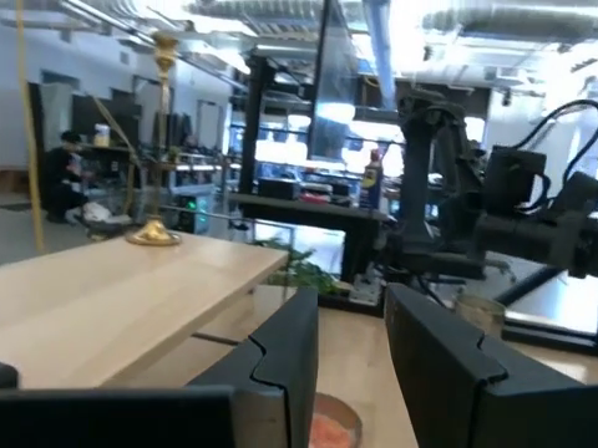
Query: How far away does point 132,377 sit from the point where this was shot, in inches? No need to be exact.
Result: 9
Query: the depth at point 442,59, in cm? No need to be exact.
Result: 428
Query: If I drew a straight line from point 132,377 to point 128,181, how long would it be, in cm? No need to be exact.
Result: 460
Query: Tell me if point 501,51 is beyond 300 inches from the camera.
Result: no
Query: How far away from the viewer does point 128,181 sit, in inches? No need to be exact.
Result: 175
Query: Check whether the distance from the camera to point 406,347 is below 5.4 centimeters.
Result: no
